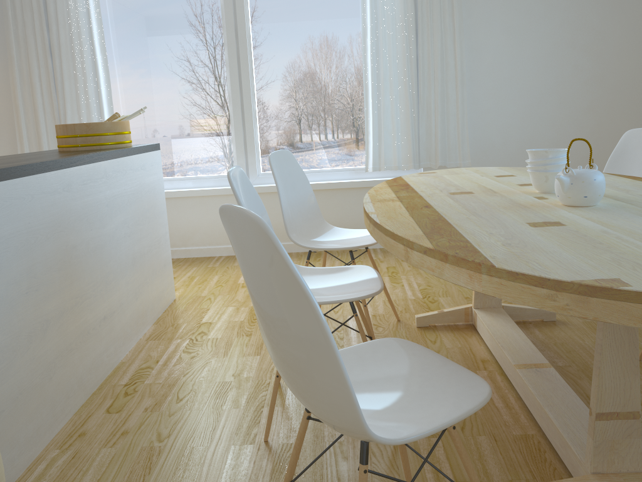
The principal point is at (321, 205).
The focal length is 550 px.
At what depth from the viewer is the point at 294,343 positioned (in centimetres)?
99

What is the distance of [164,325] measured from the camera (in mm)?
2962

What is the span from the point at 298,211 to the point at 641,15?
3108 mm

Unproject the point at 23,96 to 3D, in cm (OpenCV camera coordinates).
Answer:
(-225, -82, 420)

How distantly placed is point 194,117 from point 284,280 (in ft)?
11.9

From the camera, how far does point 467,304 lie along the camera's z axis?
3014 millimetres

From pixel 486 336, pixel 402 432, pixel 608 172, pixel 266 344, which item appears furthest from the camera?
pixel 608 172

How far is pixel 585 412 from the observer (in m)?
1.73

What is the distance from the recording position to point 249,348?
2596mm

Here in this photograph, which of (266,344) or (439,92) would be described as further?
(439,92)

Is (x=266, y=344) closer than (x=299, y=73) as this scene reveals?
Yes

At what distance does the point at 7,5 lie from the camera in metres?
4.08

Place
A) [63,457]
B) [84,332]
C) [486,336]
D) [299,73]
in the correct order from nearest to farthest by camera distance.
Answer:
1. [63,457]
2. [84,332]
3. [486,336]
4. [299,73]

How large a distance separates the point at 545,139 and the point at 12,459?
387 cm

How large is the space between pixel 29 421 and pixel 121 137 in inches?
61.6

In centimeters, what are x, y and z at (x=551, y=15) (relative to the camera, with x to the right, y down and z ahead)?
(169, -139, 406)

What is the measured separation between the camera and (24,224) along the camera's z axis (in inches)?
72.1

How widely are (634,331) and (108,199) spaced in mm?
2099

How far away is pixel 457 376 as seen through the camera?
1227 mm

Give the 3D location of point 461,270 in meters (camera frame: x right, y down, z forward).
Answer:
(0.31, 0.14, 1.23)

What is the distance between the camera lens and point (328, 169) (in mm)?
4365

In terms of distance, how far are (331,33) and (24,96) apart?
237 centimetres

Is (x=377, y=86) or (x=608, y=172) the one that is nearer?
(x=608, y=172)
